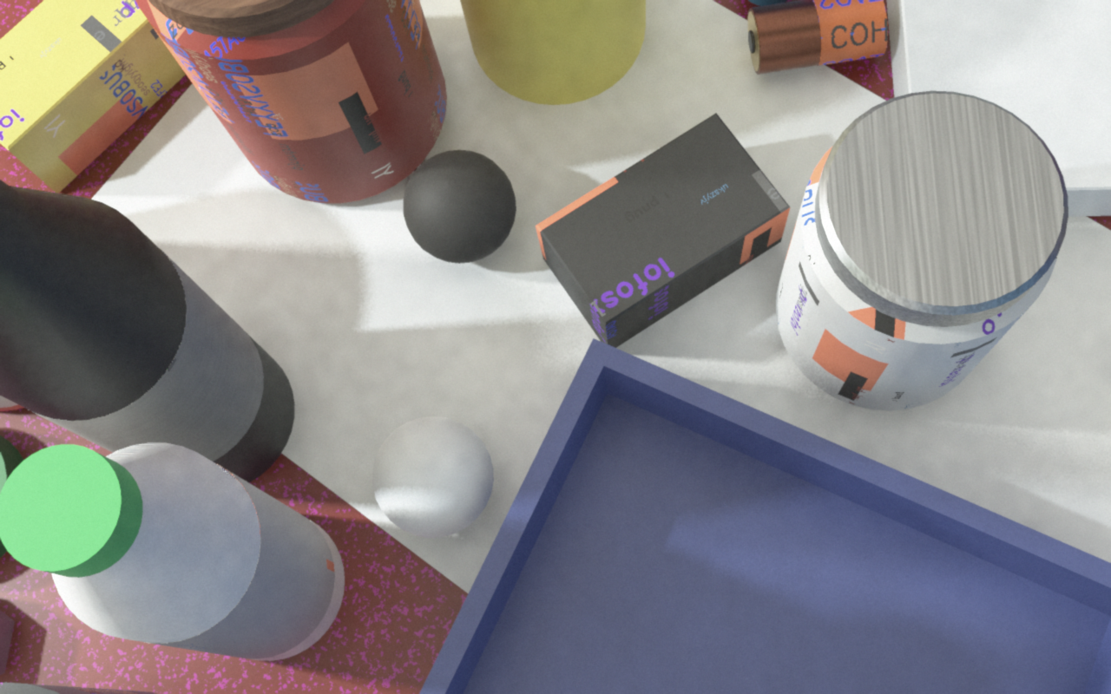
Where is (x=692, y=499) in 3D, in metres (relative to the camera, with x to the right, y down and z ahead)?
(0.050, 0.055, 0.444)

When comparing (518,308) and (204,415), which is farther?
(518,308)

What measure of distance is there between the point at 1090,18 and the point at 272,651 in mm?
379

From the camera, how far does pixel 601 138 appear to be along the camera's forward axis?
492 millimetres

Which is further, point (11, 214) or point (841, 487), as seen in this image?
point (841, 487)

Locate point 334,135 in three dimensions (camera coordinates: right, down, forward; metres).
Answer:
(-0.078, -0.075, 0.434)

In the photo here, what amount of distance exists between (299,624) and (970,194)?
9.98 inches

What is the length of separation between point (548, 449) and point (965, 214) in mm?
154

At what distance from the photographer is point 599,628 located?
43.3cm

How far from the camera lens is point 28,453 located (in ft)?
1.548

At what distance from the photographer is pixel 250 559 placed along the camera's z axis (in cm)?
34.3

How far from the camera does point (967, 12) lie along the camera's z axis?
468 millimetres

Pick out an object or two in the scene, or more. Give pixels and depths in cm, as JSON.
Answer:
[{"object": "ball", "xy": [459, 206], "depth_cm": 44.3}, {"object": "jar", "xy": [918, 248], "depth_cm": 35.5}]

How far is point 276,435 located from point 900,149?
24.1 centimetres

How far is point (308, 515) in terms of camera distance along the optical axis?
45.6 cm

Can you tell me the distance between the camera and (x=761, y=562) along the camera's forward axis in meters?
0.435

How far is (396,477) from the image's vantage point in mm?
416
